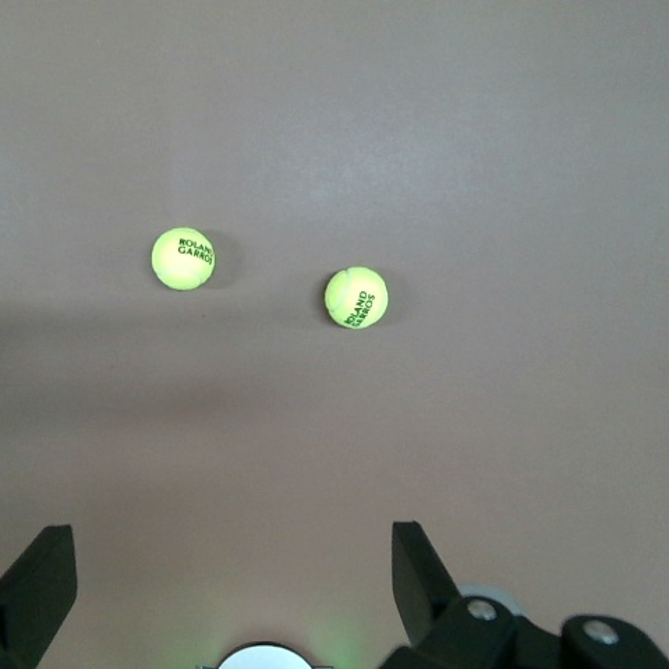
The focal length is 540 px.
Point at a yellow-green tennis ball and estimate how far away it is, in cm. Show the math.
Location: (184, 258)
Endpoints: (183, 227), (183, 289)
Span in pixels = 289 - 227 = 62 px
Actual span ~ 6.5 cm
Depth = focal length * actual span / span in pixels = 540 * 6.5 / 62 = 56.6 cm
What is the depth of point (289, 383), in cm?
65.7
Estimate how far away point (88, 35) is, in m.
0.585
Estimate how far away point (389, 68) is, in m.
0.587
